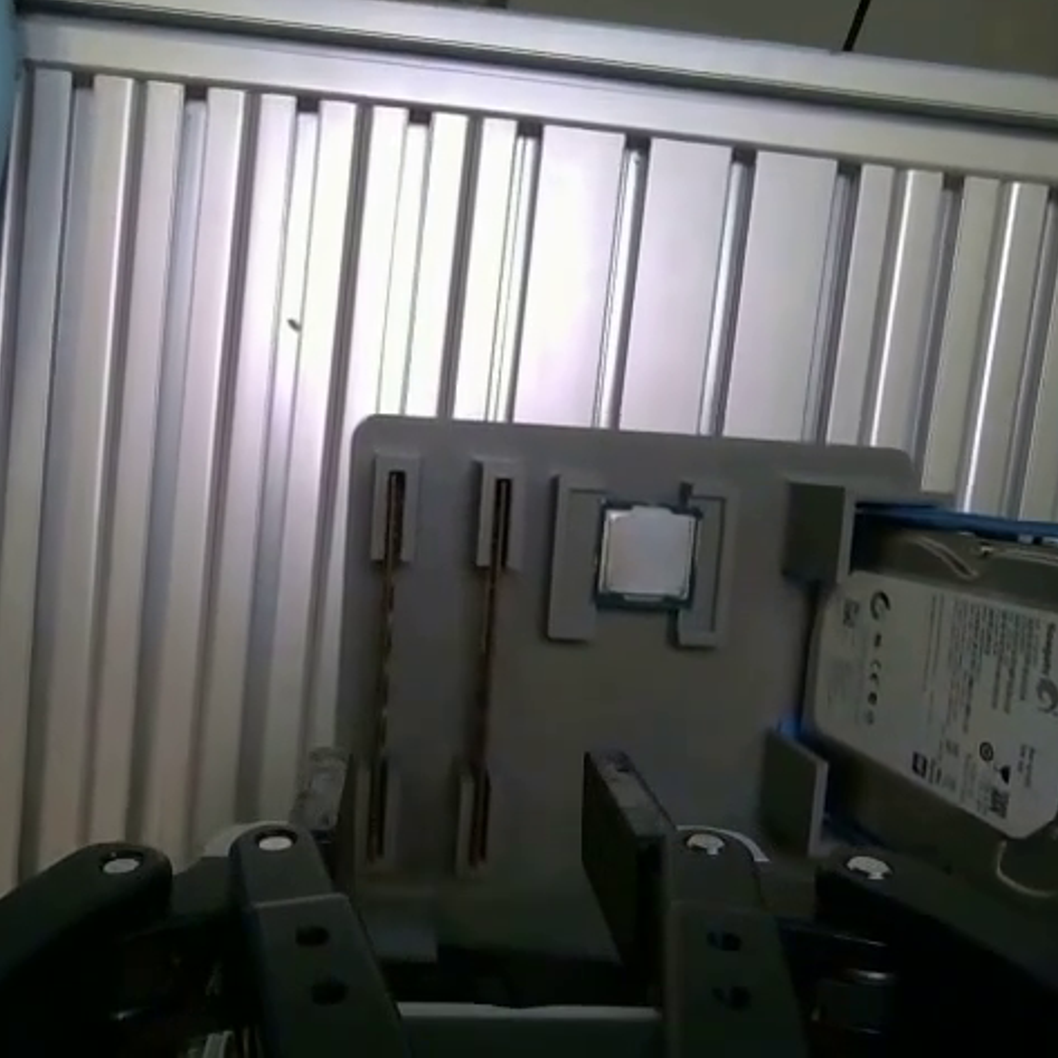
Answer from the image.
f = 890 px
- If this image were projected onto a thin screen and watched from behind the screen, would the hard drive appear to the right or left of the processor chip at x=649, y=555?
- Left.
- To crop away whatever lies beyond the ram, on the side opposite the processor chip at x=649, y=555, which edge of the image would you trim, right or left?
- Left.
- To drag the hard drive toward the middle of the image, which side of it do you hold, left or right?
- Left.
